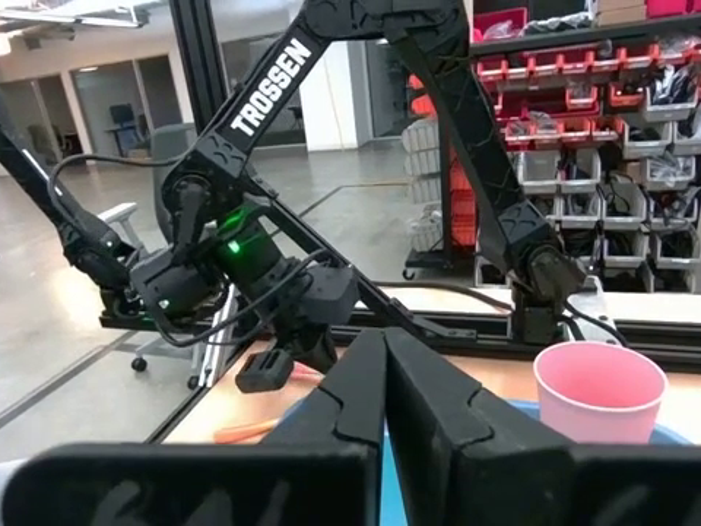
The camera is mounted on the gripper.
Give me the range from the camera to pixel <380, 325>. Measure in feet. Round it. Digits only.
2
Which lies at the greater depth: pixel <113, 70> or pixel <581, 63>?
pixel <113, 70>
Work out how far pixel <41, 336> is from the camera's viewpoint. Measure in feet. Round it. Digits only.
8
Checking: how far is pixel <564, 73> from my camera right now (feet)? Round it. Digits only.
6
Pixel <581, 63> is how far from pixel <376, 421> (feet)? Round it. Digits only.
7
For the log: distance between pixel <564, 73> and pixel <380, 325> (feet)? Round it. Digits only.
5
What is the direct line distance between pixel <230, 171> and pixel <113, 70> (feet)? Round it. Digits only.
17
